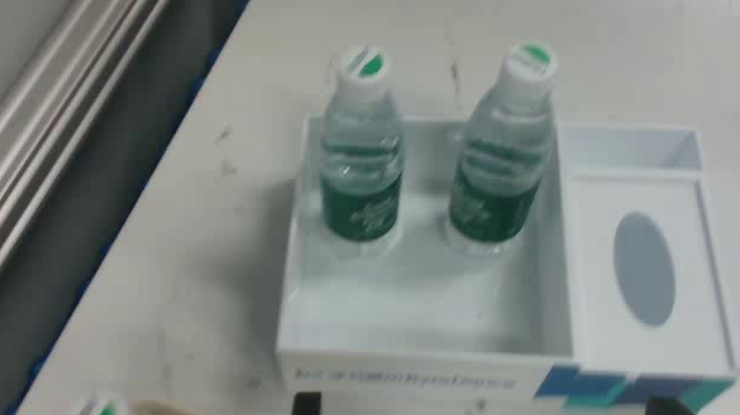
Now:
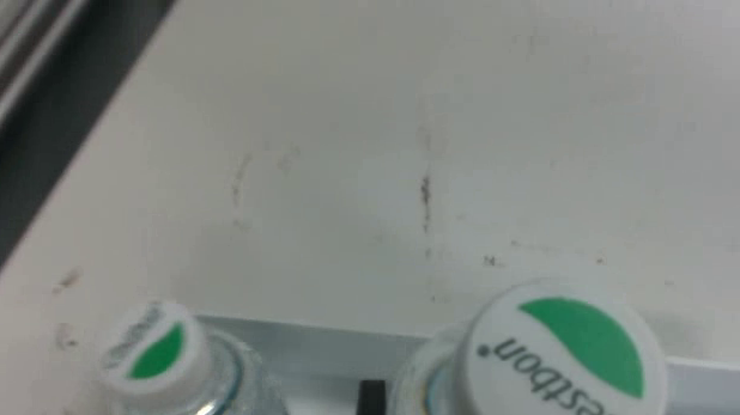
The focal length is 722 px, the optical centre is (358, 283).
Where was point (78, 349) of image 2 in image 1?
[238, 173]
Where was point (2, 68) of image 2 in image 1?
[132, 20]
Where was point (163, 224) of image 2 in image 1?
[282, 99]
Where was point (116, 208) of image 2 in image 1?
[249, 91]
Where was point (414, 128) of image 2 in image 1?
[442, 34]
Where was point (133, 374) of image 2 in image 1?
[360, 76]
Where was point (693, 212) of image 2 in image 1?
[627, 75]
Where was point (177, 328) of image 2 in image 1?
[377, 57]
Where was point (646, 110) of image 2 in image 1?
[592, 18]
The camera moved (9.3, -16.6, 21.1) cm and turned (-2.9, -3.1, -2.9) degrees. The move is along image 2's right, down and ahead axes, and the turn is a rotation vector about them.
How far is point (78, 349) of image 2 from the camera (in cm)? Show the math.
In image 1: (238, 173)
Lens distortion: small
Corrected for the turn = (238, 173) rotated by (2.9, 3.1, 2.9) degrees = (284, 131)
Parallax in y = 131 - 349 = -218 px
Pixels from centre = 131 - 283 = -152 px
Depth = (focal length · move down - pixels from centre · move ahead) / parallax = (722 · (-16.6) - (-152) · 21.1) / (-218) = (-11985.2 - (-3207.2)) / (-218) = -8778 / (-218) = 40.3 cm
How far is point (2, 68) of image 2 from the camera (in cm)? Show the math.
In image 1: (132, 20)
Lens distortion: small
Corrected for the turn = (132, 20) rotated by (2.9, 3.1, 2.9) degrees = (185, -28)
Parallax in x = 185 - 2 = 183 px
Pixels from centre = 185 - 358 = -173 px
Depth = (focal length · move right - pixels from centre · move ahead) / parallax = (722 · 9.3 - (-173) · 21.1) / 183 = (6714.6 - (-3650.3)) / 183 = 10364.9 / 183 = 56.6 cm
